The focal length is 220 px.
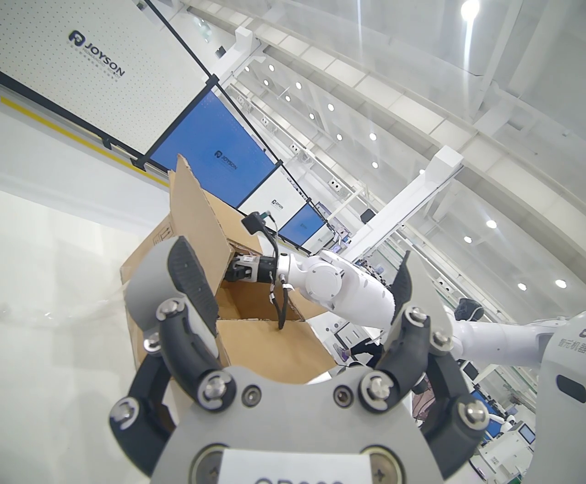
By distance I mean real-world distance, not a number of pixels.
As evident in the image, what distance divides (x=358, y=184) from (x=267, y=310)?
9.933 m

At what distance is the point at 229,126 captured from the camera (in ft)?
8.211

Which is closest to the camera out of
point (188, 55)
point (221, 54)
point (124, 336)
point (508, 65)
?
point (124, 336)

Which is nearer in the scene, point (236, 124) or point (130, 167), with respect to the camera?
point (130, 167)

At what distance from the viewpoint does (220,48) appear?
365.52 inches

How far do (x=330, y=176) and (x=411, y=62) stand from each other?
4902mm

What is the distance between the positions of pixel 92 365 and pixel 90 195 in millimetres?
1609

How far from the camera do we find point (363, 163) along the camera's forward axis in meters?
9.812

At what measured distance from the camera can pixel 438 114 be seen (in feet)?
24.666

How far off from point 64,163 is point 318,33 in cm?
1147.9

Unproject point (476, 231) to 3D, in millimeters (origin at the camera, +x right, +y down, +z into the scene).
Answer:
(6775, -393, 8108)

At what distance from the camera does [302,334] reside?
47.1 centimetres

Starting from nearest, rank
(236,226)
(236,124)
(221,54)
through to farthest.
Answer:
(236,226)
(236,124)
(221,54)

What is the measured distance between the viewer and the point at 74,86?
4.863ft

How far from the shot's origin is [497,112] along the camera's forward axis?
6780 millimetres

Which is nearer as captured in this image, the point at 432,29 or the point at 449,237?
the point at 432,29

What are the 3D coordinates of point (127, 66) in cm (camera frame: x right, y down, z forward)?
(-136.1, -138.5, 159.6)

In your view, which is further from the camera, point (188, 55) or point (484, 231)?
point (484, 231)

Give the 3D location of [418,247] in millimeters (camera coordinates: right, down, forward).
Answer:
(5051, 222, 9191)

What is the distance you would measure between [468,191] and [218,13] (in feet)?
44.873

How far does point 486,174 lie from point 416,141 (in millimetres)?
2759

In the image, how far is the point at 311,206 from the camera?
501.1cm

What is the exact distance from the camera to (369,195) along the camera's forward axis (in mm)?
9492
